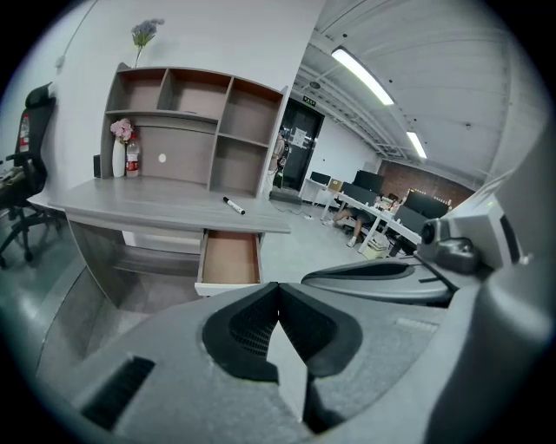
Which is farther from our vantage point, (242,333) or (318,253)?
(318,253)

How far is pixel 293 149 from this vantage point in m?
3.503

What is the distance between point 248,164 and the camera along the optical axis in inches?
27.93

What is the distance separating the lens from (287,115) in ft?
9.908

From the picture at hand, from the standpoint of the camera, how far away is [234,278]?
406 millimetres

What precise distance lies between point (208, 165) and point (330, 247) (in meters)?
1.927

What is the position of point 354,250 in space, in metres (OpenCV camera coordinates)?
(1.345, 0.539, 2.112)

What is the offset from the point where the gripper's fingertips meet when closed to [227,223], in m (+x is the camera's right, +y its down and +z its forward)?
(-0.162, -0.043, 0.272)

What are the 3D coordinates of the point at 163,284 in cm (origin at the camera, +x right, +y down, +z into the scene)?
(-81.5, 46.4, 70.1)

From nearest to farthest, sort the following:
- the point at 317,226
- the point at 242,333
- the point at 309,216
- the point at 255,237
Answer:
the point at 242,333 → the point at 255,237 → the point at 317,226 → the point at 309,216

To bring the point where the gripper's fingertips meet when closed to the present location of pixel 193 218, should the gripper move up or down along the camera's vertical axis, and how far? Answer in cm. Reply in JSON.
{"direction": "up", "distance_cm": 5.6}

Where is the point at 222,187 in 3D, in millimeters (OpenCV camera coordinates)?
(-309, -181, 690)

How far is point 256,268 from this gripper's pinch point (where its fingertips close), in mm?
352

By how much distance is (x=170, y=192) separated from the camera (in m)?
0.452

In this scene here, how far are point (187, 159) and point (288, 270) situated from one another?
1.236m

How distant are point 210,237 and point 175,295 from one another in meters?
0.663

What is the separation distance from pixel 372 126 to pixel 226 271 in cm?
453.1

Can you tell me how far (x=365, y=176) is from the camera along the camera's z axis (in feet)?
7.215

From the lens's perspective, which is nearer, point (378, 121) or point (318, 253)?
point (318, 253)

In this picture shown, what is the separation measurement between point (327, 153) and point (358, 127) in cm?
135.7

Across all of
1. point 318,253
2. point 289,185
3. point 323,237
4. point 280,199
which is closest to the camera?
point 318,253

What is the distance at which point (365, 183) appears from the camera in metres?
2.186

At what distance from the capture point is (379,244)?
185.0 cm

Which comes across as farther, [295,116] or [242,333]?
[295,116]

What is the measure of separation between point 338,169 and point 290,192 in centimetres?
194.4

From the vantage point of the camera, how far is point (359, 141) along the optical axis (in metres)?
3.863

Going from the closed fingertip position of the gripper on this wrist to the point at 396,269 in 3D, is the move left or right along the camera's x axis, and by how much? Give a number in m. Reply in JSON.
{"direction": "right", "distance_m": 0.096}
